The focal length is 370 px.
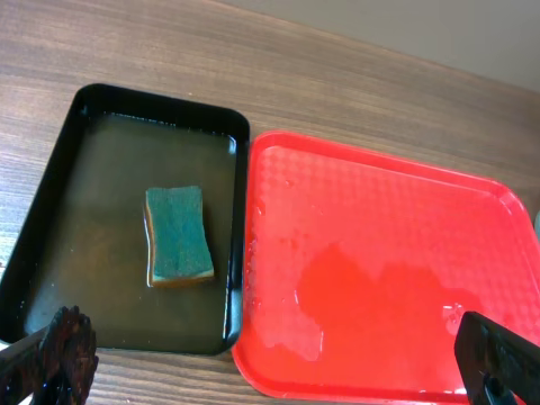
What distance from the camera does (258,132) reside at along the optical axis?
0.470 m

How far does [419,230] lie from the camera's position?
0.456 meters

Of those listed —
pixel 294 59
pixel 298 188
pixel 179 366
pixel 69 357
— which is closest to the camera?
pixel 69 357

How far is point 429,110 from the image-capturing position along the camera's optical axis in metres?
0.596

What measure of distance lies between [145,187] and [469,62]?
0.642 metres

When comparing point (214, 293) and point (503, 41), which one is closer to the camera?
point (214, 293)

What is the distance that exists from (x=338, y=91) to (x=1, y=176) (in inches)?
17.33

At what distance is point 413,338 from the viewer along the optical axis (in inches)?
14.99

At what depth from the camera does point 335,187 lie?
454mm

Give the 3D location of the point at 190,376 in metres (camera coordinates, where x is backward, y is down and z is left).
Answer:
(-0.310, 0.148, 0.067)

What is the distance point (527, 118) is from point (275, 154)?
0.531 metres

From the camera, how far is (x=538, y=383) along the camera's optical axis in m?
0.065

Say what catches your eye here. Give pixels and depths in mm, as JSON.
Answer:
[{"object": "tray", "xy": [60, 203], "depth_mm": 351}, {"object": "sponge", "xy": [178, 234], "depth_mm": 339}]

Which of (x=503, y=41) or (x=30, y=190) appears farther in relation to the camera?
(x=503, y=41)

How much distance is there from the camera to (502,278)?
0.454 meters

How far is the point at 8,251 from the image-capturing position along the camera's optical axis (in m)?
0.319

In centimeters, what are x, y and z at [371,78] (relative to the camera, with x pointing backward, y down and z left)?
(-59.8, -20.5, -16.8)

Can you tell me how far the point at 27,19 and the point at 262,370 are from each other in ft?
1.649
